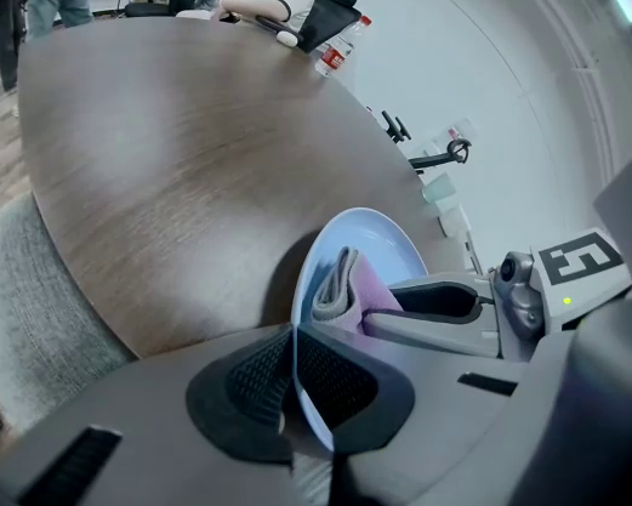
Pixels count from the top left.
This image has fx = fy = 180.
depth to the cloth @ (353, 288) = 144 millimetres
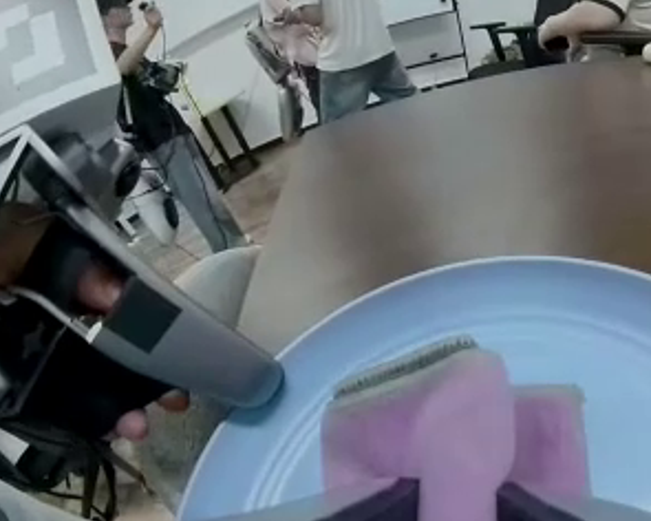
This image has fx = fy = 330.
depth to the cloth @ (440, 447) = 95 millimetres
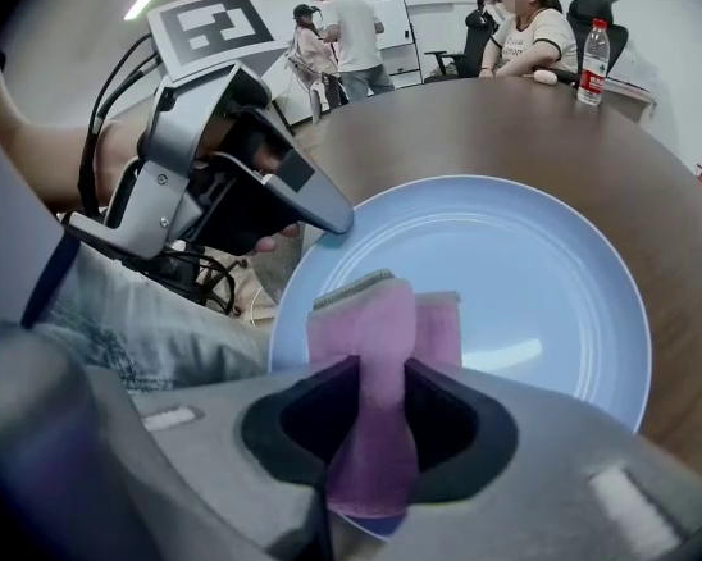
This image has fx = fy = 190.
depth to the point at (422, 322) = 117 millimetres
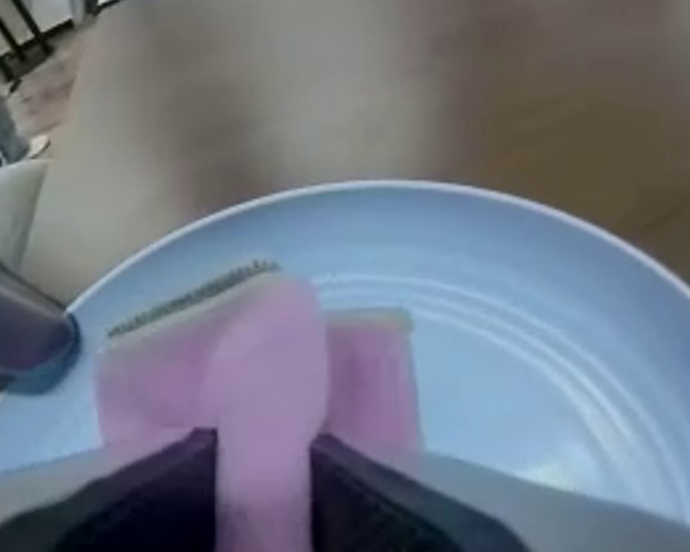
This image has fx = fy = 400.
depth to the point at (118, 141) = 234 millimetres
